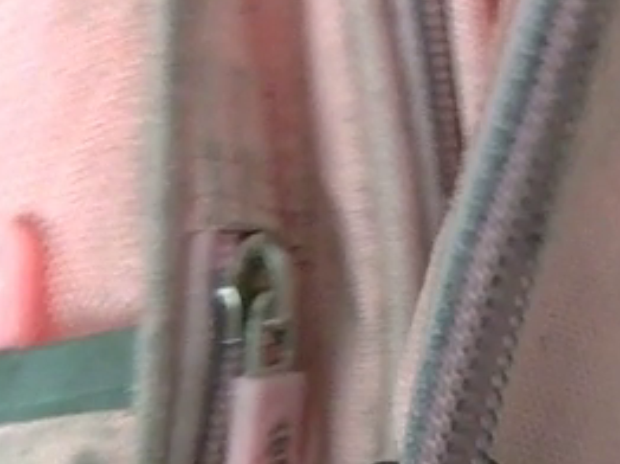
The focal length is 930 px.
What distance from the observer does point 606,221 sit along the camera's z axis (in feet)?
0.368

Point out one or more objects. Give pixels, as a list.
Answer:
- grey zipper tape (507,152)

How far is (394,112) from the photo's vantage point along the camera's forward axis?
118mm

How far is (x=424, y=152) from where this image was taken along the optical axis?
117 mm

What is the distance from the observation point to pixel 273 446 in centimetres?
12.9

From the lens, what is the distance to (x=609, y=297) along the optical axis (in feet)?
0.367

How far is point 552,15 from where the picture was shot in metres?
0.089

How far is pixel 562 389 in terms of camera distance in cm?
10.8

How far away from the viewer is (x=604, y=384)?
111 mm
